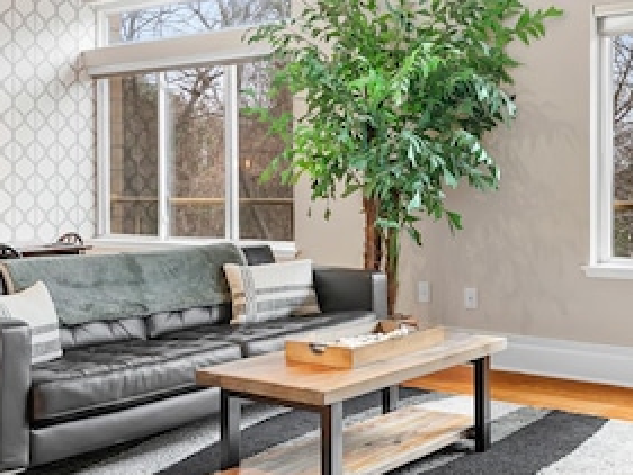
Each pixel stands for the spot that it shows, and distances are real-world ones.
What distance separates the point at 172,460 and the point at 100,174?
15.0 ft

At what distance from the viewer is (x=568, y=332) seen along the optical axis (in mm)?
4837

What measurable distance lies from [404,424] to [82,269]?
5.32 ft

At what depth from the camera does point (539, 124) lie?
16.0 feet

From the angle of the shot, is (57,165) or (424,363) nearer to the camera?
(424,363)

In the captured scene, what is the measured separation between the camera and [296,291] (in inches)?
187

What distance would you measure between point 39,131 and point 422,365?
517 cm

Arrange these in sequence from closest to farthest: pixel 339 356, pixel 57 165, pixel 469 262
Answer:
pixel 339 356 → pixel 469 262 → pixel 57 165

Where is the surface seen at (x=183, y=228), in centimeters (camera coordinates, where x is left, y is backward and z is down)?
(101, -726, -8)

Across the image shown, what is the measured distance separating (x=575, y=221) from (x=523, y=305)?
0.59 meters

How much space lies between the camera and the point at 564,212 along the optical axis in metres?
4.81

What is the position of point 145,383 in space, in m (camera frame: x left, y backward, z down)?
(0.63, -3.59, 0.55)

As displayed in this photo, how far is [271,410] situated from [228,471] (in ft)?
3.82

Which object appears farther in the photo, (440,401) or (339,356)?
(440,401)

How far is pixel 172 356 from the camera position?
377 cm

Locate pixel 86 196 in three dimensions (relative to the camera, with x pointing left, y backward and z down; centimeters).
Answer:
(186, -781, -35)

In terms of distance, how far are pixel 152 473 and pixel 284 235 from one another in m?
3.12

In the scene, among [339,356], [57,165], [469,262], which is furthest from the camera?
[57,165]

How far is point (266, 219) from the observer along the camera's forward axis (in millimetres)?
6591

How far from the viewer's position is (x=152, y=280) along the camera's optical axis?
444cm

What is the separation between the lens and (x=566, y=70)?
15.6 ft

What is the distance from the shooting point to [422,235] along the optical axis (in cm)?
551

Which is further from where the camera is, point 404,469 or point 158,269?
point 158,269
